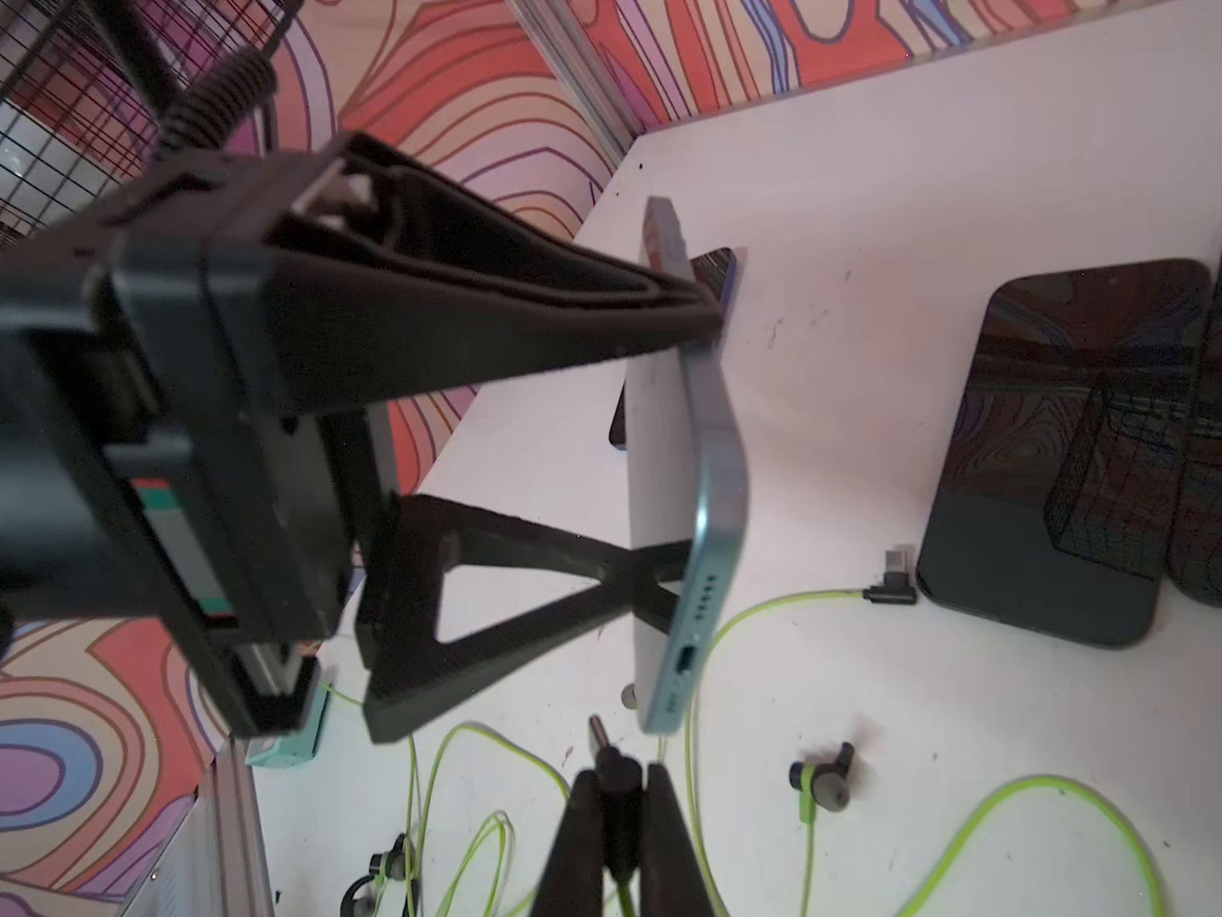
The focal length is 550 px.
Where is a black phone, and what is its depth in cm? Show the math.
Position in the image: (1052, 512)
Edges: (1026, 627), (1110, 267)
Apparent span = √((1110 - 1026)² + (627 - 267)²) = 370 px
Actual span ≈ 15.4 cm
Depth = focal length × actual span / apparent span = 550 × 15.4 / 370 = 22.9 cm
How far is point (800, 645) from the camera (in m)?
0.249
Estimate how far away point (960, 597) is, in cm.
21.6
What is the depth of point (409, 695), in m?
0.128
